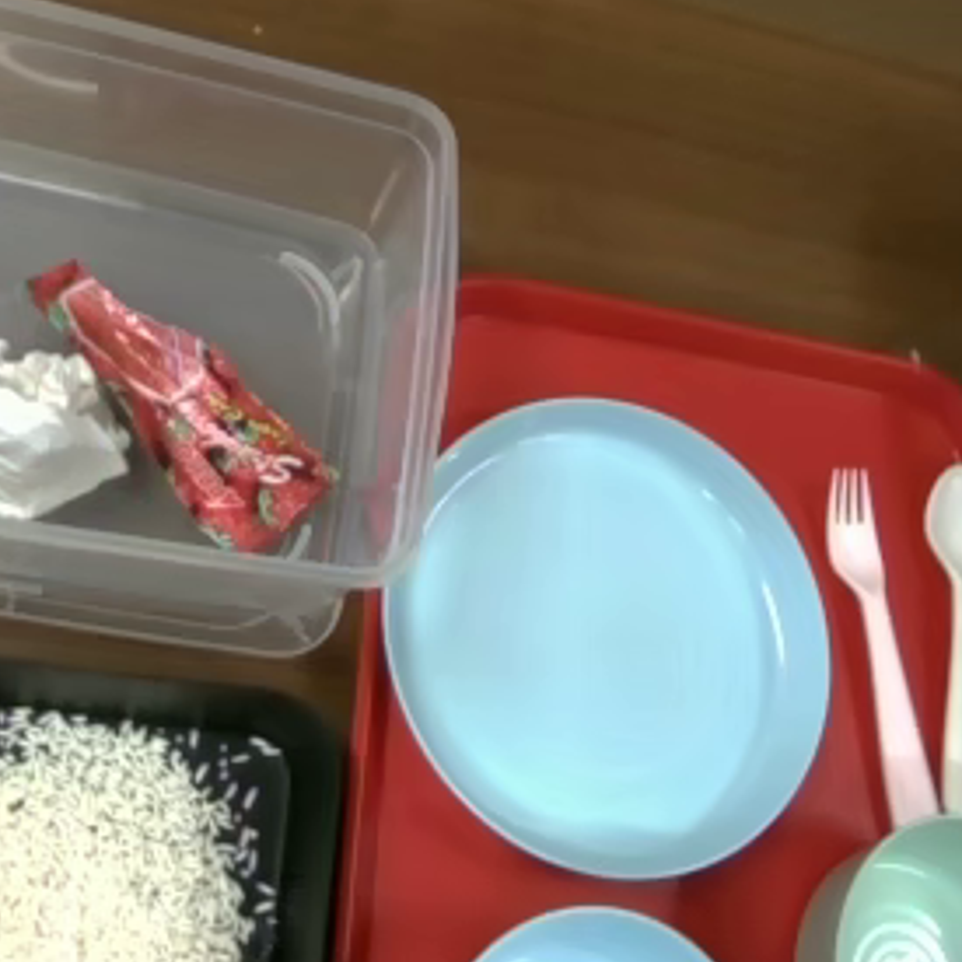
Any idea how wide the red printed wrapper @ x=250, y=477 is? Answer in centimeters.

4 centimeters

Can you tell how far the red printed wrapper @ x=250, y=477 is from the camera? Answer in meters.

0.43 meters

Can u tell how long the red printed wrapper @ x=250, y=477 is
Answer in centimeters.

13 centimeters

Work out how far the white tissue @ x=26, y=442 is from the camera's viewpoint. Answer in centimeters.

37 centimeters

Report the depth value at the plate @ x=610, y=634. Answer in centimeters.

46 centimeters

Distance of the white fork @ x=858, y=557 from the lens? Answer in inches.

20 inches

